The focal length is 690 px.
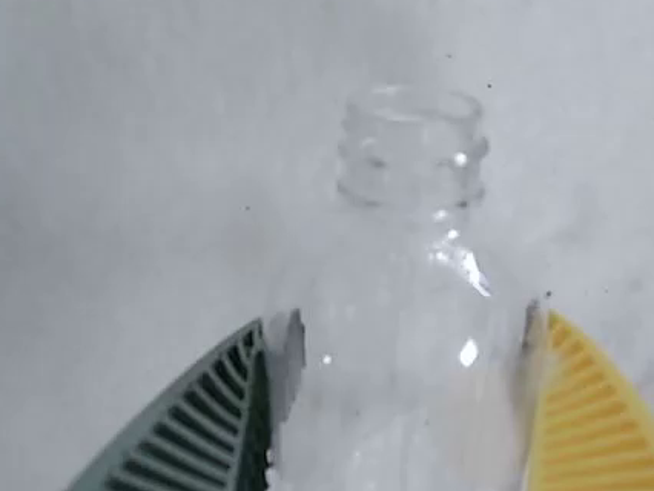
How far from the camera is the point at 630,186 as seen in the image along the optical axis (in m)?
0.17

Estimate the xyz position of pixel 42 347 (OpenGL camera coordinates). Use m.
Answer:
(-0.067, -0.024, -0.172)

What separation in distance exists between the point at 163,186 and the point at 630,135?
0.379 feet

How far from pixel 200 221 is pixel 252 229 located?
0.041ft

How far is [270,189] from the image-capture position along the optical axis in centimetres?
16.8

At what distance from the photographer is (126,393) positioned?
174mm

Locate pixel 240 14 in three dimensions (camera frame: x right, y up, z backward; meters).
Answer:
(-0.020, 0.054, -0.162)

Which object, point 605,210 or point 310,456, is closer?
point 310,456

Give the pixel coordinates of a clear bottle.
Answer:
[409, 299]

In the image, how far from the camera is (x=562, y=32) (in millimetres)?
165

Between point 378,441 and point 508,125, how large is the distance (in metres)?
0.08

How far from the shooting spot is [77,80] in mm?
163

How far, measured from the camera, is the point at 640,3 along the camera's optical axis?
0.17m

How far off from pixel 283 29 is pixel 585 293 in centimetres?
10.0

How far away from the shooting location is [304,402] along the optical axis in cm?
12.9

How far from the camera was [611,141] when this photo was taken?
0.17m
